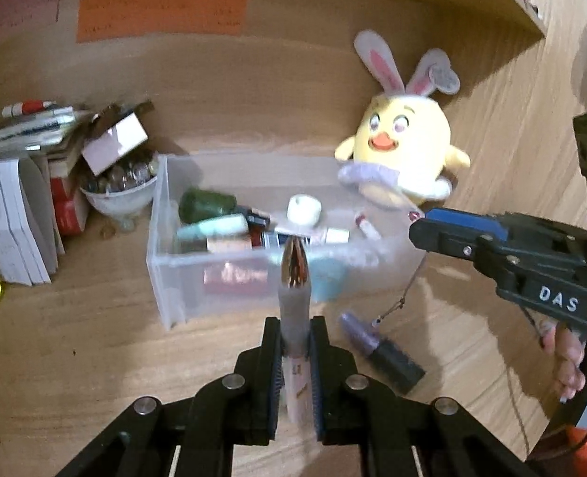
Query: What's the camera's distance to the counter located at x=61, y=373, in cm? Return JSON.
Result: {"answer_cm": 15.3}
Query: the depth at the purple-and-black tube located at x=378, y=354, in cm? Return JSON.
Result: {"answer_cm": 20.7}
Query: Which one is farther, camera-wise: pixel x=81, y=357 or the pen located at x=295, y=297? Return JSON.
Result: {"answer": "pixel x=81, y=357"}
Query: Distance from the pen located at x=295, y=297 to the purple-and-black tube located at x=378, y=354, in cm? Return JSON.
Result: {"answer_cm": 15.0}
